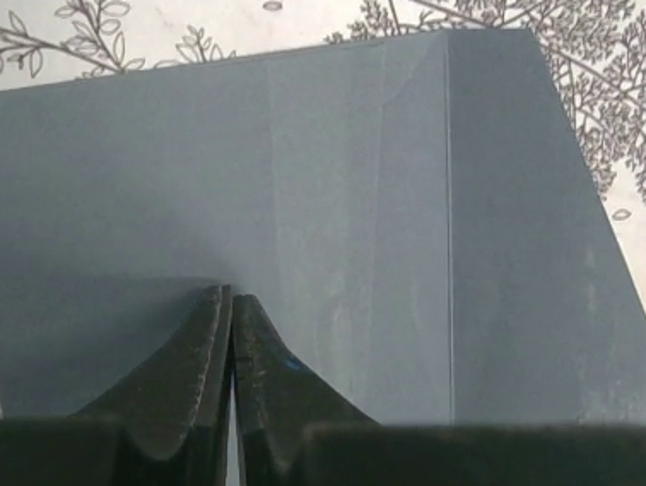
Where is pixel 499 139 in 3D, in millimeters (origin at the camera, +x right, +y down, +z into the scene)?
(42, -25, 168)

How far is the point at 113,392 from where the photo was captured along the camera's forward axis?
0.086 metres

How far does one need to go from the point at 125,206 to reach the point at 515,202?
0.097 m

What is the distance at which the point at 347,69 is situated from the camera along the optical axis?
147 mm

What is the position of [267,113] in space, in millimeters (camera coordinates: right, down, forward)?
(-12, -28, 142)

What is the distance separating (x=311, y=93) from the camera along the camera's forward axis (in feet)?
0.475

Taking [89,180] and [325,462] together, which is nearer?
[325,462]

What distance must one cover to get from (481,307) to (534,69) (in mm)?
61

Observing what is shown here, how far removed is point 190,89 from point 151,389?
0.227ft

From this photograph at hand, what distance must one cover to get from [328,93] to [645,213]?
101 millimetres

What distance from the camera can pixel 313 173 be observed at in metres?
0.151

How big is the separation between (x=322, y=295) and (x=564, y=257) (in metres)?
0.070

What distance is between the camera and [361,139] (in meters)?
0.153

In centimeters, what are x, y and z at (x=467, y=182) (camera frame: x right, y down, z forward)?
(3.4, -1.5, 16.8)

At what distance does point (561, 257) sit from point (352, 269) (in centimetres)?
6.1

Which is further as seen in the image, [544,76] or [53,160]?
[544,76]

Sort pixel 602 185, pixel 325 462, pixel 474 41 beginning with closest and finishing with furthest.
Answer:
pixel 325 462 < pixel 474 41 < pixel 602 185

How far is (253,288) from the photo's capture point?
0.503 ft

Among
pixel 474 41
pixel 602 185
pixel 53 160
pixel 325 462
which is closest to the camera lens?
pixel 325 462

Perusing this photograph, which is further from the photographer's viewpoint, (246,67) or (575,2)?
(575,2)

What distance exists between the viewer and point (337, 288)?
162 millimetres

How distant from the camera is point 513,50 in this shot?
0.162 metres

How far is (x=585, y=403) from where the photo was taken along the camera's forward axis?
0.676 feet
